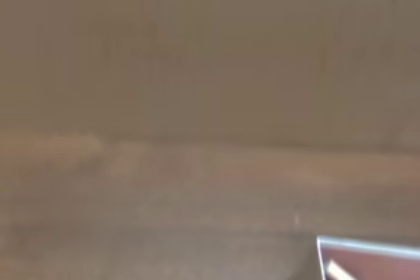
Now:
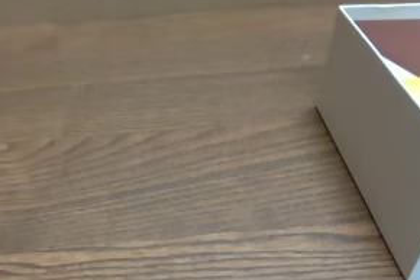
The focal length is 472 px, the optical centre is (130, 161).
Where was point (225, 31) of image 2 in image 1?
[238, 174]
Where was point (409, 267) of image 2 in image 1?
out of view
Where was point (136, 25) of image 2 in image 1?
[167, 153]
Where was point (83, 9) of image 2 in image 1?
[125, 130]
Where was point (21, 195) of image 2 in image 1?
out of view
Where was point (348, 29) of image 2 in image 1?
[318, 263]
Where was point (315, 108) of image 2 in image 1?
out of view
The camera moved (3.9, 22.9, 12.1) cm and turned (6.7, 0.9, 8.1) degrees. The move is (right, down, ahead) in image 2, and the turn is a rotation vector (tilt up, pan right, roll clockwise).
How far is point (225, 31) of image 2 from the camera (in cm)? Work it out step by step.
Same point in image 1: (238, 174)
Lens distortion: small
Without the rotation = (238, 174) rotated by (-6.7, -0.9, -8.1) degrees = (236, 214)
Parallax in y = 214 − 31 = 183 px
Pixels from centre = 214 − 161 = 53 px
Depth = (focal length × move down − pixels from centre × move ahead) ÷ parallax = (472 × 22.9 − 53 × 12.1) ÷ 183 = (10808.8 − 641.3) ÷ 183 = 10167.5 ÷ 183 = 55.6 cm
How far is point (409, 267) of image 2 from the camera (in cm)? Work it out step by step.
Same point in image 1: out of view, so can't triangulate
Estimated depth ≈ 27.3 cm
